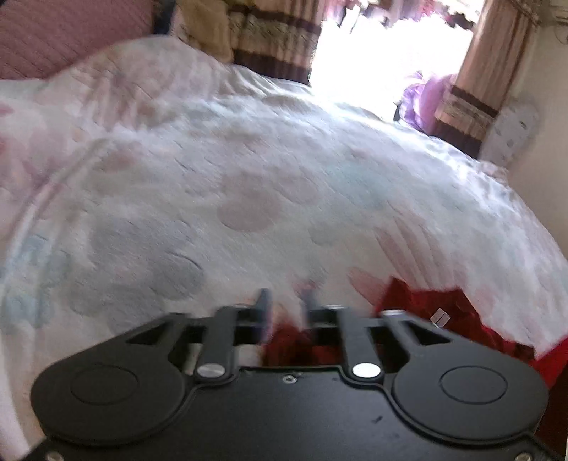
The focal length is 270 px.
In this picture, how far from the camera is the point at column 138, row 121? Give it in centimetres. 52.3 cm
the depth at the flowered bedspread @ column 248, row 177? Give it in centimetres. 44.3 cm
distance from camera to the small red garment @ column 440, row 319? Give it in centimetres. 30.3 cm
